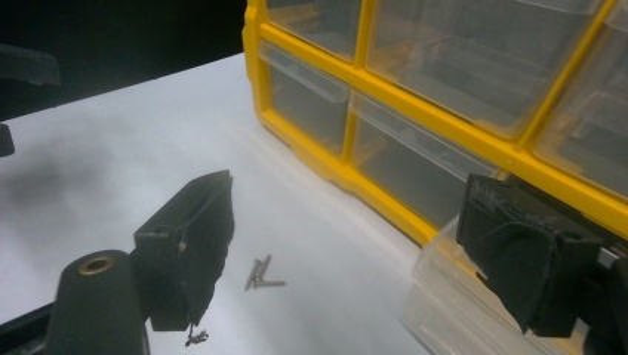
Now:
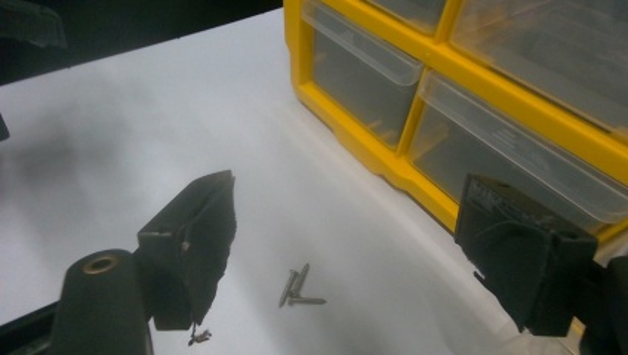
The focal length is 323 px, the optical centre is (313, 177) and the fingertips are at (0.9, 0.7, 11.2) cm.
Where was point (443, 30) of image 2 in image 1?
[359, 58]
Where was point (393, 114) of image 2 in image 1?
[336, 130]
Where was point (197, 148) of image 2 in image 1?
[173, 168]
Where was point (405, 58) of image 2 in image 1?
[336, 81]
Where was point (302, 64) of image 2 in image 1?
[263, 94]
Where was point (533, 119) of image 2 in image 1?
[428, 119]
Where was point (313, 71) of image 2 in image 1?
[272, 100]
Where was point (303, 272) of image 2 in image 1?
[265, 261]
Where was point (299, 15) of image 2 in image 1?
[257, 54]
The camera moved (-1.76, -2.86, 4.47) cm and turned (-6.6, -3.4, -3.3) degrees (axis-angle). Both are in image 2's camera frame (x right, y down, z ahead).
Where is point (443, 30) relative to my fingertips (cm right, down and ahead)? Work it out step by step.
In image 1: (359, 58)
Lens distortion: small
Corrected for the turn = (359, 58) rotated by (6.6, 3.4, 3.3) degrees = (390, 16)
Shift in x = 390 - 443 = -53 px
Pixels from centre = 390 - 313 = 77 px
Depth = (focal length * move right - pixels from centre * move ahead) / shift = (323 * (-1.76) - 77 * 4.47) / (-53) = (-568.48 - 344.19) / (-53) = -912.67 / (-53) = 17.2 cm
Right of the camera = (x - centre x) * depth / focal length = (443 - 313) * 17.2 / 323 = 6.9 cm
Down from the camera = (y - centre y) * depth / focal length = (30 - 177) * 17.2 / 323 = -7.8 cm
From the fingertips = (right, down, depth) - fingertips = (6.9, -7.8, 17.2) - (0.9, 0.7, 11.2) = (6.0, -8.5, 6.0) cm
Between the fingers? no
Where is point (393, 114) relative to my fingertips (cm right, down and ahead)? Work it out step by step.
In image 1: (336, 130)
Lens distortion: small
Corrected for the turn = (336, 130) rotated by (6.6, 3.4, 3.3) degrees = (360, 93)
Shift in x = 360 - 393 = -33 px
Pixels from centre = 360 - 313 = 47 px
Depth = (focal length * move right - pixels from centre * move ahead) / shift = (323 * (-1.76) - 47 * 4.47) / (-33) = (-568.48 - 210.09) / (-33) = -778.57 / (-33) = 23.6 cm
Right of the camera = (x - centre x) * depth / focal length = (393 - 313) * 23.6 / 323 = 5.8 cm
Down from the camera = (y - centre y) * depth / focal length = (114 - 177) * 23.6 / 323 = -4.6 cm
From the fingertips = (right, down, depth) - fingertips = (5.8, -4.6, 23.6) - (0.9, 0.7, 11.2) = (4.9, -5.3, 12.4) cm
Between the fingers? no
